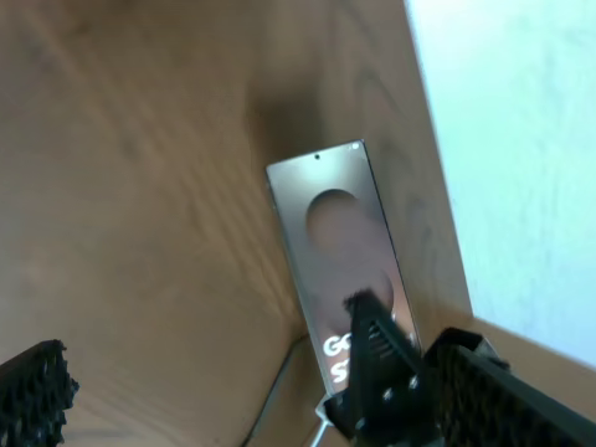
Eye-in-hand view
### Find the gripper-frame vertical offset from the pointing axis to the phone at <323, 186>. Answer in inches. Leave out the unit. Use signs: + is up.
-1.0

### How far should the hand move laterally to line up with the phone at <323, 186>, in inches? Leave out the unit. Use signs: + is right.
1.6

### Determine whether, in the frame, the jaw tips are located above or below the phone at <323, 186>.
below

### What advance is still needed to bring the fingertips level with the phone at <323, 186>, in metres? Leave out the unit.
0.183

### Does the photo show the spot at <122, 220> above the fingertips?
yes

